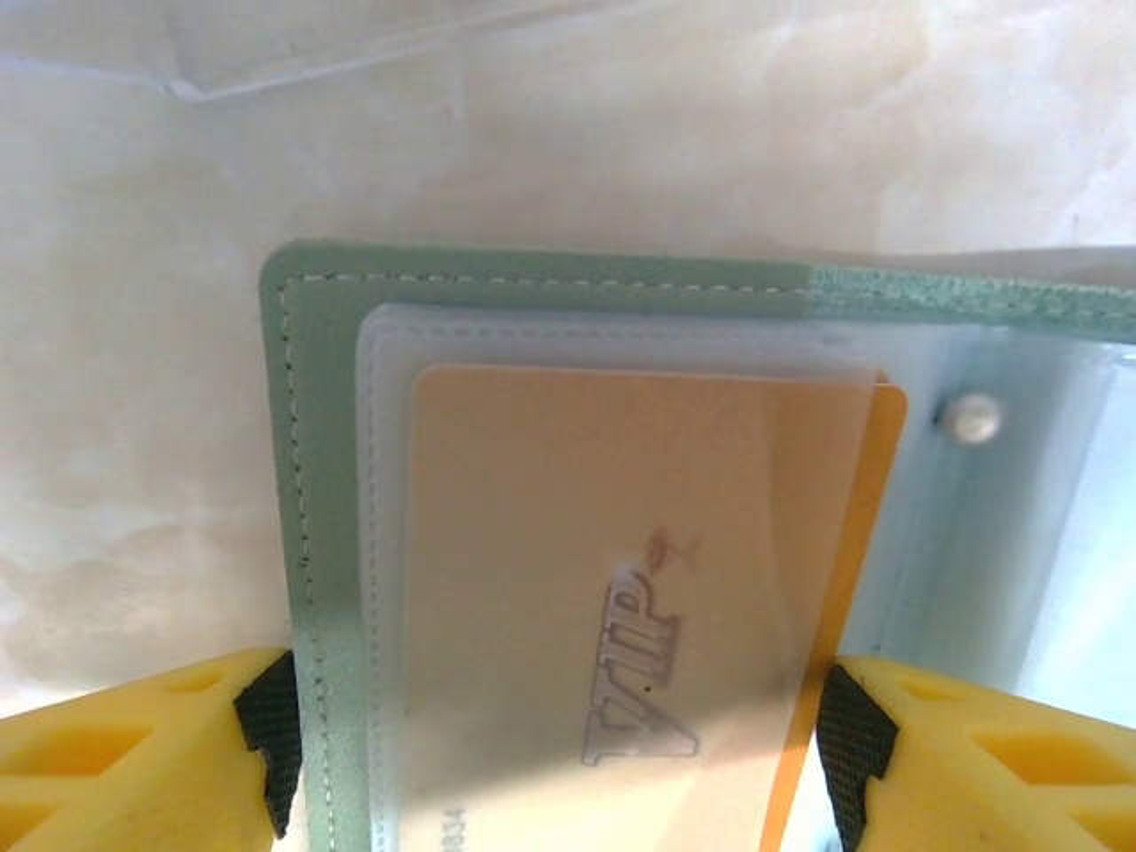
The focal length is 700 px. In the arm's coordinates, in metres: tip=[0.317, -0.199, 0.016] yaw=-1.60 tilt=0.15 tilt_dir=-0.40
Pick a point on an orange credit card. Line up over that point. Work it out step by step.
Orange credit card: at (568, 535)
Spot straight below the gripper: (562, 686)
Offset right in the picture ~ -0.001 m
Offset up in the picture ~ 0.028 m
Picture right, in the arm's axes = (cos(yaw), sin(yaw)) = (cos(-1.60), sin(-1.60)) = (-0.029, -1.000)
Picture up, in the arm's axes = (-sin(yaw), cos(yaw)) = (1.000, -0.029)
Move = offset right * picture right + offset up * picture up = -0.001 * (-0.029, -1.000) + 0.028 * (1.000, -0.029) = (0.028, 0.000) m
Goal = tip + move = (0.317, -0.199) + (0.028, 0.000) = (0.345, -0.199) m
Length of the move = sqrt(0.028**2 + 0.000**2) = 0.028 m
Lined up already (within 0.02 m)? 0.028 >= 0.02, so no
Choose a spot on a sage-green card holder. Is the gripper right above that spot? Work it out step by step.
Sage-green card holder: at (293, 462)
Spot straight below the gripper: (562, 686)
Offset right in the picture ~ -0.033 m
Offset up in the picture ~ 0.033 m
Picture right, in the arm's axes = (cos(yaw), sin(yaw)) = (cos(-1.60), sin(-1.60)) = (-0.029, -1.000)
Picture up, in the arm's axes = (-sin(yaw), cos(yaw)) = (1.000, -0.029)
Move = offset right * picture right + offset up * picture up = -0.033 * (-0.029, -1.000) + 0.033 * (1.000, -0.029) = (0.034, 0.032) m
Goal = tip + move = (0.317, -0.199) + (0.034, 0.032) = (0.351, -0.167) m
Length of the move = sqrt(0.034**2 + 0.032**2) = 0.047 m
Lined up (within 0.02 m)? 0.047 >= 0.02, so no
